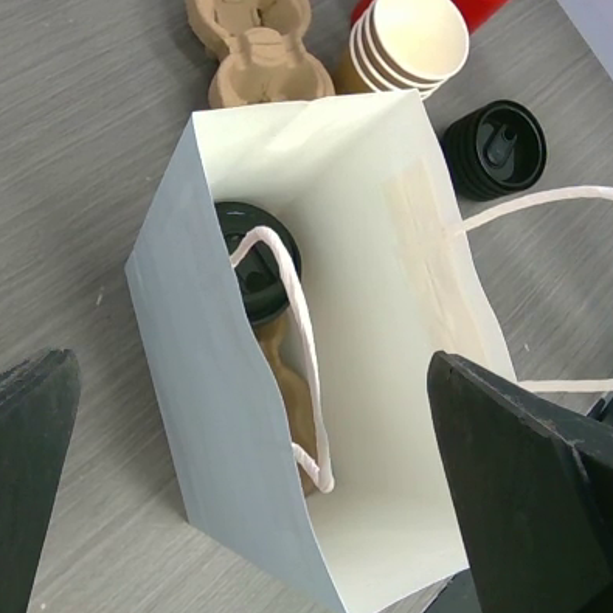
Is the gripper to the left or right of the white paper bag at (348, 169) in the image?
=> left
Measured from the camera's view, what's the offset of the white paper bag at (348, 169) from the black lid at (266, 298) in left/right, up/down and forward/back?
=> right: 4.7 cm; up: 7.4 cm; back: 3.4 cm
